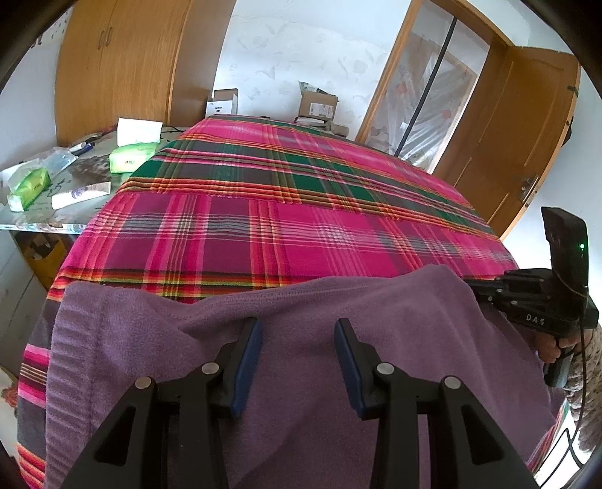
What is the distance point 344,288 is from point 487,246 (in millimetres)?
423

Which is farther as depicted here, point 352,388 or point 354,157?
point 354,157

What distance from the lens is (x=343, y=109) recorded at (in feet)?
3.757

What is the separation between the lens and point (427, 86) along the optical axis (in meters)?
1.143

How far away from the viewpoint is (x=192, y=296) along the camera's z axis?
136mm

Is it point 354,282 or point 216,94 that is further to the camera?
point 216,94

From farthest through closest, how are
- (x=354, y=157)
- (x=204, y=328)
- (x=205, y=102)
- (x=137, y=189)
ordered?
(x=205, y=102) → (x=354, y=157) → (x=137, y=189) → (x=204, y=328)

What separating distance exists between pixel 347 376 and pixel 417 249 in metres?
0.210

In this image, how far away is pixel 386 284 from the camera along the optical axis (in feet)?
0.548

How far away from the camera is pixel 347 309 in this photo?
0.463 ft

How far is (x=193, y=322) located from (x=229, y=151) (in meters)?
0.265

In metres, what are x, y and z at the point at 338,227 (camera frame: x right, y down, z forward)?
(0.041, -0.036, 0.230)

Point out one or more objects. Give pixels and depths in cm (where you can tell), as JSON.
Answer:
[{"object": "open wooden door", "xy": [527, 132]}, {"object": "purple fleece garment", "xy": [339, 301], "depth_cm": 14.5}, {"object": "wooden wardrobe", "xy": [124, 68]}, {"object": "side table", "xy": [45, 222]}]

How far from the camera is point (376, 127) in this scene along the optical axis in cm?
145.6

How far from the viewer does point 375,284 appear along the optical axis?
164 millimetres

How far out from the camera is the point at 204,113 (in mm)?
1062

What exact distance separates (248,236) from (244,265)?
0.100 feet

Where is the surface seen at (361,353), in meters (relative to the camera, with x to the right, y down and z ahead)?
(0.026, 0.037, 0.088)
